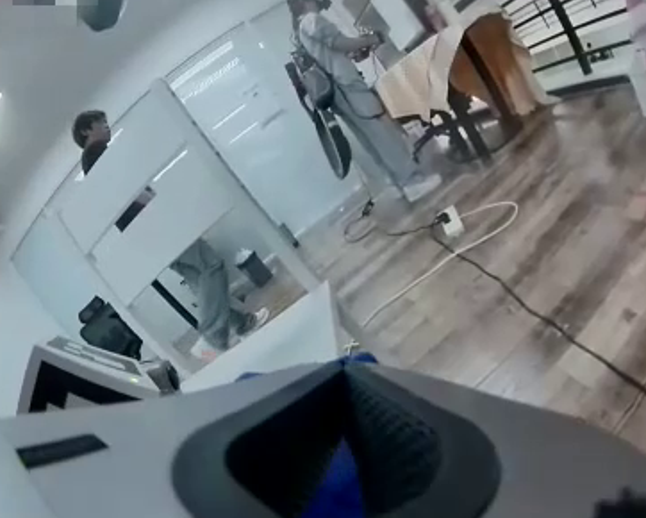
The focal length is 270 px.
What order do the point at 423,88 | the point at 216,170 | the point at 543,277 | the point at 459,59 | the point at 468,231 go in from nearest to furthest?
the point at 216,170 < the point at 543,277 < the point at 468,231 < the point at 423,88 < the point at 459,59

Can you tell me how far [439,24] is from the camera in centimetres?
97.7

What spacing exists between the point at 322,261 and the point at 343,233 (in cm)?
32.5

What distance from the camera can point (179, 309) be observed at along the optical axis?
2.375m

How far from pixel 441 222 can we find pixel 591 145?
29.84 inches

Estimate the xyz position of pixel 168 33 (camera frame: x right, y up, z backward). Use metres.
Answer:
(-1.837, 2.492, -2.256)

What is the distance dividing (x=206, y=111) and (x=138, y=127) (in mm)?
2809

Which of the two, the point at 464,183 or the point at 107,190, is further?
the point at 464,183

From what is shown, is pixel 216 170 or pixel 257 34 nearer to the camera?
pixel 216 170

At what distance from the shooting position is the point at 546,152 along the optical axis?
952mm

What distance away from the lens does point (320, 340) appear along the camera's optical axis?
323mm

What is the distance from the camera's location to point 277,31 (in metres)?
2.448

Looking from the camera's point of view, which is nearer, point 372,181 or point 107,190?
point 107,190

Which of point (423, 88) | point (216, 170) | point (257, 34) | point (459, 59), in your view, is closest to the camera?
point (216, 170)

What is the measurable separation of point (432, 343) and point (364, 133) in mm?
1253

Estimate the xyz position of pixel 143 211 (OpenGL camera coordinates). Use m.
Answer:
(-0.302, 0.073, -0.408)

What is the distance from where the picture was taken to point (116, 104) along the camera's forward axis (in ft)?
7.862

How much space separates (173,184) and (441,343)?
74.5 centimetres

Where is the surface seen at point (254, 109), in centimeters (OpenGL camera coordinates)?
(-78.5, 161.7, -266.9)

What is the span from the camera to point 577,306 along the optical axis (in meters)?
0.474

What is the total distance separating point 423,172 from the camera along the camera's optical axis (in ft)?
5.095

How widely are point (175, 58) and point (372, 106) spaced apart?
2578mm

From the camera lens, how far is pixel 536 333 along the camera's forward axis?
51.9 cm
